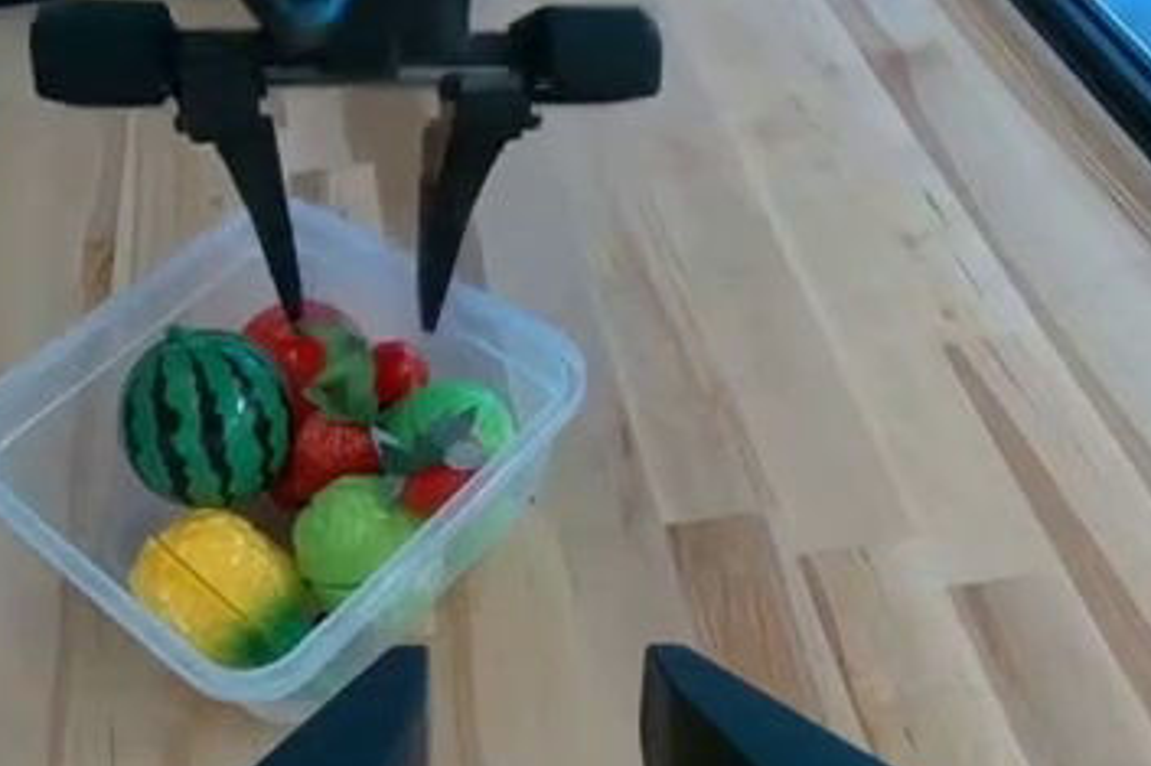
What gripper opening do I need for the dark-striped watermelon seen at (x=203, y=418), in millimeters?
around 57 mm
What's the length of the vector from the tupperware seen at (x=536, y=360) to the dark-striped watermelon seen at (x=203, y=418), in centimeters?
around 11.7 cm
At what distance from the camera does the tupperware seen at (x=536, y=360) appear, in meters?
around 0.380 m
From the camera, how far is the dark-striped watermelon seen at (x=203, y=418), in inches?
around 14.5 in
